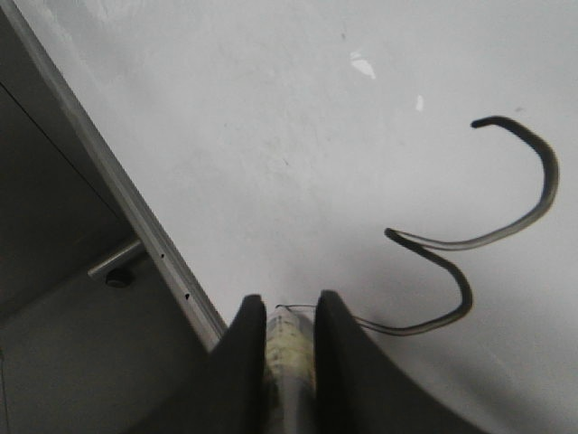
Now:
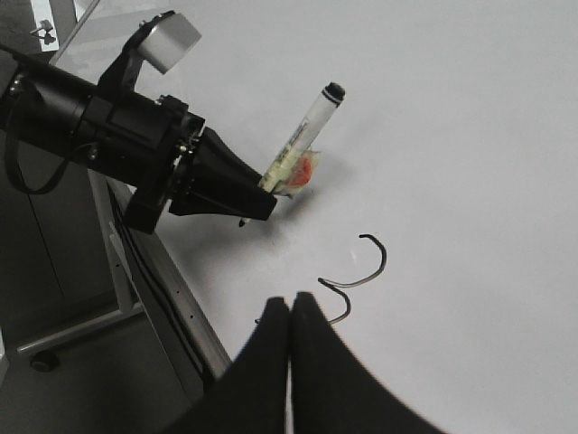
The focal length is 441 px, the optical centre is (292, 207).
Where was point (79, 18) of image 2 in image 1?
out of view
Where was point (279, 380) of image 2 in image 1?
on the gripper
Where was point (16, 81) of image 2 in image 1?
moved
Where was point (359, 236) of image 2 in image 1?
[473, 124]
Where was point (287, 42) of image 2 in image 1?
out of view
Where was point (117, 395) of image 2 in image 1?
hidden
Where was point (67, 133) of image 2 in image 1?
moved
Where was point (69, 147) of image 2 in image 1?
moved
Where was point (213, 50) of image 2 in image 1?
out of view
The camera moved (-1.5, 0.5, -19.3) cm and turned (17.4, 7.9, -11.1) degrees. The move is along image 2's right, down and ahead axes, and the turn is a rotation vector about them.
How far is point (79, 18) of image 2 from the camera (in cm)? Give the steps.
In image 1: out of view, so can't triangulate
Estimated depth ≈ 83.2 cm
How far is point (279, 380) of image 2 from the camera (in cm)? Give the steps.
In image 1: it moves with the camera, so can't triangulate
Estimated depth ≈ 7.5 cm
